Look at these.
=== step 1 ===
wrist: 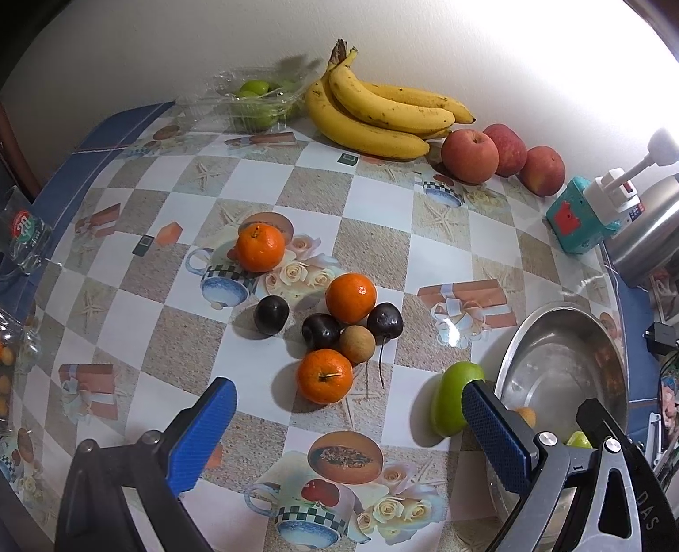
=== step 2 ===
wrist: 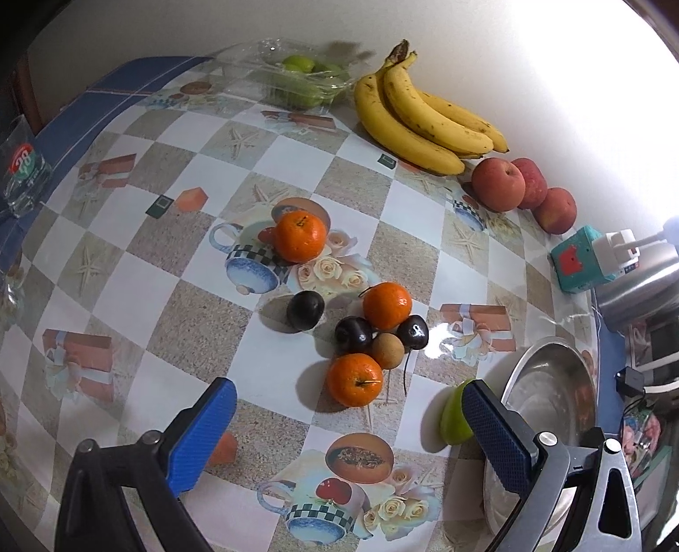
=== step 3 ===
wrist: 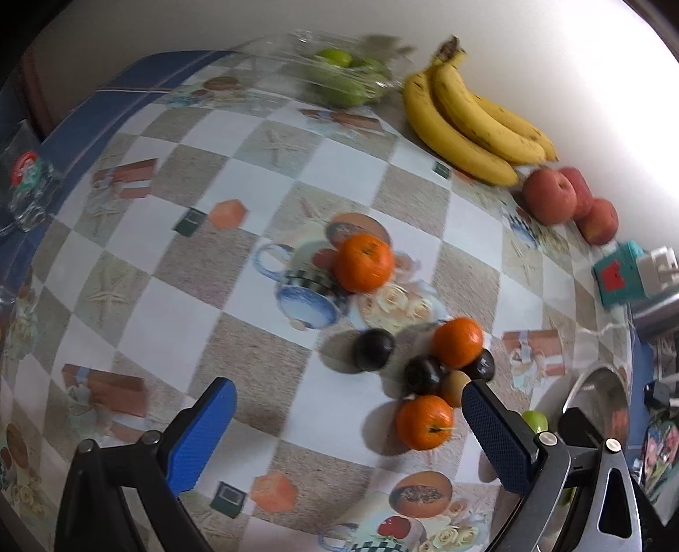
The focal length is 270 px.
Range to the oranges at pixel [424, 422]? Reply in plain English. 13.6 cm or so.
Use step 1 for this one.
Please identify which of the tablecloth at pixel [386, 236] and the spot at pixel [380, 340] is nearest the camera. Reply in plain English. It looks like the spot at pixel [380, 340] is nearer.
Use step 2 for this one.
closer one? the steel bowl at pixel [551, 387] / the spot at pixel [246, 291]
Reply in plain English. That's the spot at pixel [246, 291].
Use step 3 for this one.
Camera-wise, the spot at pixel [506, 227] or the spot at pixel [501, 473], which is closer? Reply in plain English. the spot at pixel [501, 473]
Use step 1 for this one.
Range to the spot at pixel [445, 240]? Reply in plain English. 25.1 cm.
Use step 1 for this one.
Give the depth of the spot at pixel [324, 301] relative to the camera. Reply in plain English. Looks like 21.4 cm.
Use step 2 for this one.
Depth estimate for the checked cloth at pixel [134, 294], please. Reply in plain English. It's roughly 17.0 cm from the lens.
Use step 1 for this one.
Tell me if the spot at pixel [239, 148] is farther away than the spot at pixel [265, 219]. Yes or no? Yes
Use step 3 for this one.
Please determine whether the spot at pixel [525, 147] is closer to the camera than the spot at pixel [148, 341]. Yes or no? No
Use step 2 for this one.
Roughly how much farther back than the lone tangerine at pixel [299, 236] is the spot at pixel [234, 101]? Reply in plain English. Around 9.5 cm, I think.
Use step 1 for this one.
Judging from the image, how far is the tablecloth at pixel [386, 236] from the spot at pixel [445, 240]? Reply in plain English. Estimated: 6.0 cm.
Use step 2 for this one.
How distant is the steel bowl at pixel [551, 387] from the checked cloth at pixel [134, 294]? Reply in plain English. Around 43.3 cm, point to point.
